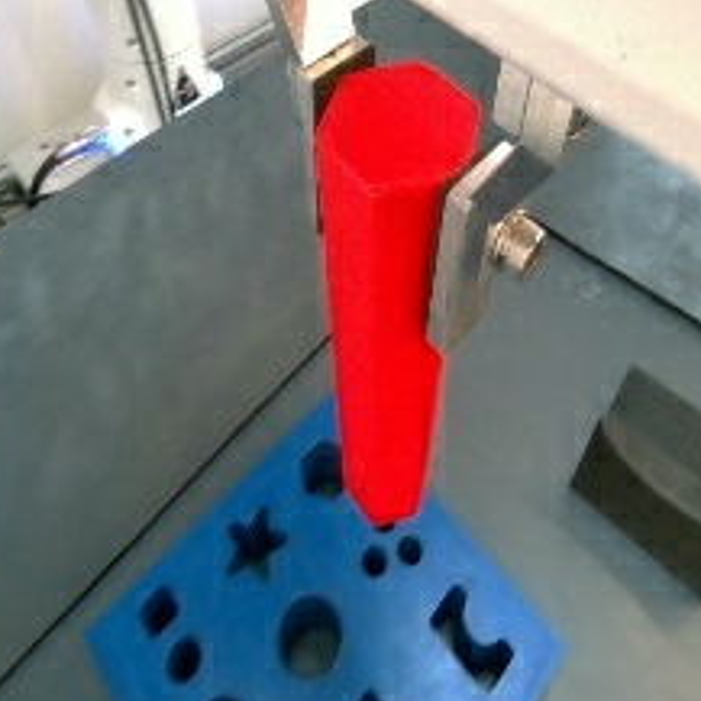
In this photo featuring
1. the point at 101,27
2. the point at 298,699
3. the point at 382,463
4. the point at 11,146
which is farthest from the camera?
the point at 11,146

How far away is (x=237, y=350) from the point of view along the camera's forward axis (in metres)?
0.475

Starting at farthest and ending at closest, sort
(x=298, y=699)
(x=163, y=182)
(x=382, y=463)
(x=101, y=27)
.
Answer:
(x=101, y=27) > (x=163, y=182) > (x=298, y=699) > (x=382, y=463)

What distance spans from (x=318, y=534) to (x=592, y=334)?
345 mm

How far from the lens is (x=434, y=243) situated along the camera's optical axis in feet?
0.430

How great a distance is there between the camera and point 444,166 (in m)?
0.119

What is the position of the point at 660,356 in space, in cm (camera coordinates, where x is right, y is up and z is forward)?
(32.2, -0.5, 51.5)

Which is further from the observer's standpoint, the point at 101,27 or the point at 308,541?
the point at 101,27

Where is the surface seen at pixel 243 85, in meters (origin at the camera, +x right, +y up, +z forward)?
(-0.102, 0.191, 0.488)

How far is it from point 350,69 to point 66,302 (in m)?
0.344

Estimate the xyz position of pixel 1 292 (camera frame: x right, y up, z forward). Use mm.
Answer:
(-256, 32, 373)

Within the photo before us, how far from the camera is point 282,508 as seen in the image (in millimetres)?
382

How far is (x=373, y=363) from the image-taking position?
6.28 inches

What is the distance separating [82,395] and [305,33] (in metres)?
0.351

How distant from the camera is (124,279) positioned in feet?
1.387

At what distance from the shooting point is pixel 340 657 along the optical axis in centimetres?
32.6

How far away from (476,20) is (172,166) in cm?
41.4

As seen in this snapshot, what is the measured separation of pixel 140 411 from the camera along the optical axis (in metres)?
0.426

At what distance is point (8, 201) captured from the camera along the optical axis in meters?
0.677

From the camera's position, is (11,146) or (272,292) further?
(11,146)

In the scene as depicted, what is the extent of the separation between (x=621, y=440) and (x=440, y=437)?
165 millimetres

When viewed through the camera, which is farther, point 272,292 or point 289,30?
point 272,292

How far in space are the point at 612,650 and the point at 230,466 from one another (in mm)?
330
